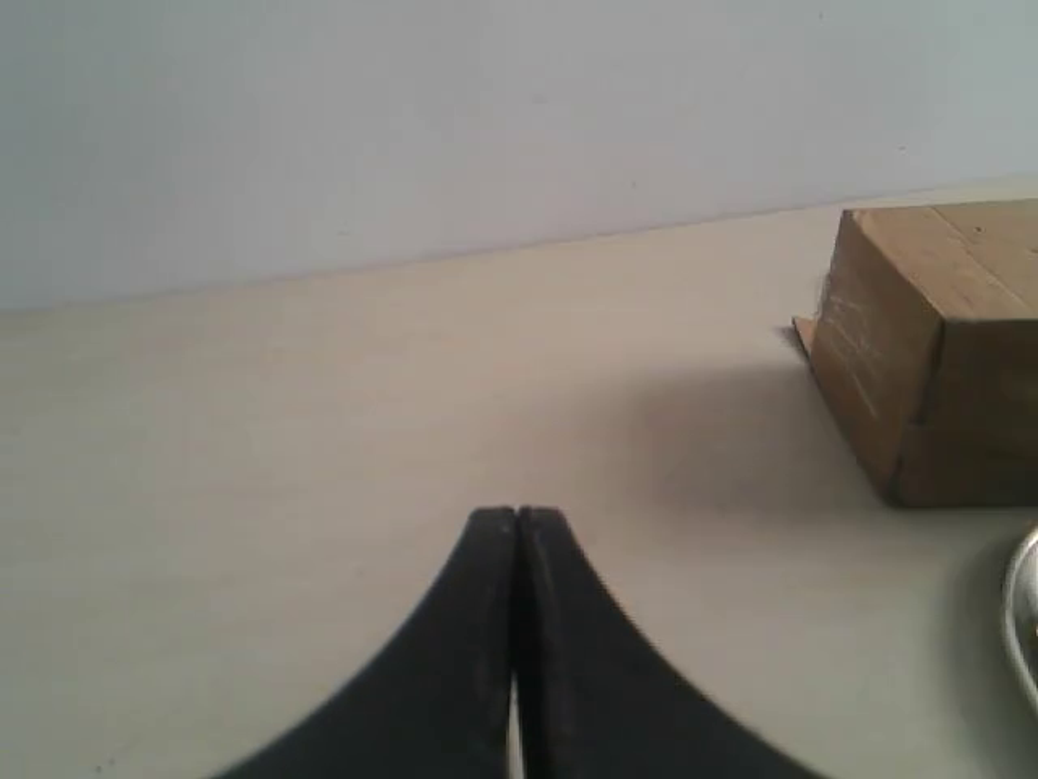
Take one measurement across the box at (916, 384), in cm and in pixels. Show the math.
True size ≈ 16.1 cm
Opposite edges: (916, 208), (916, 505)
Size in the image = 505 - 208 = 297 px
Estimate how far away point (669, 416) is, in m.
0.469
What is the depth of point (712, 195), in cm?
71.7
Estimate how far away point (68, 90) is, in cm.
58.5
